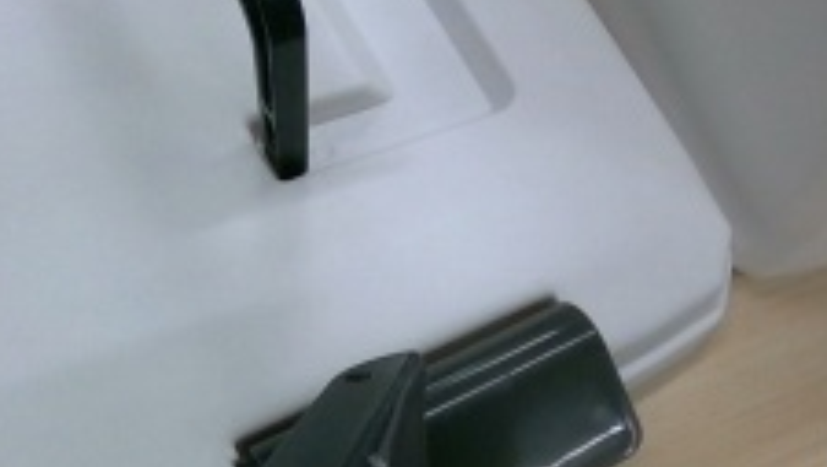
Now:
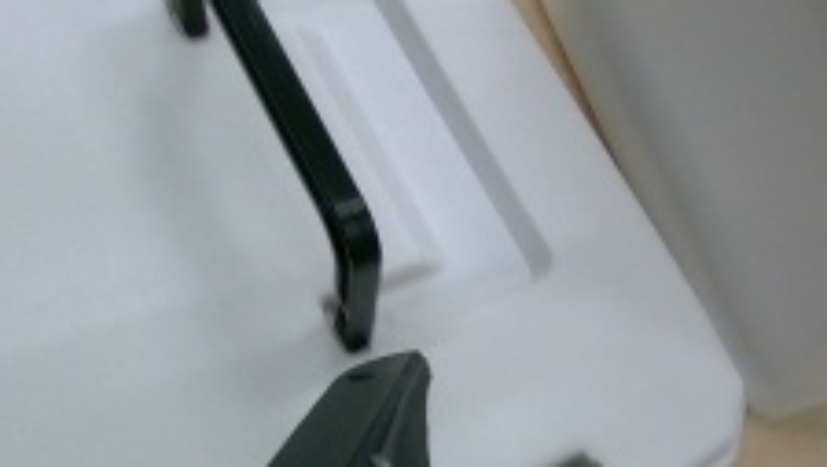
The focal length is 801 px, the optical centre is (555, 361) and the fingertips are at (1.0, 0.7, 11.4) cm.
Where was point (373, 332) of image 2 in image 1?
[308, 160]
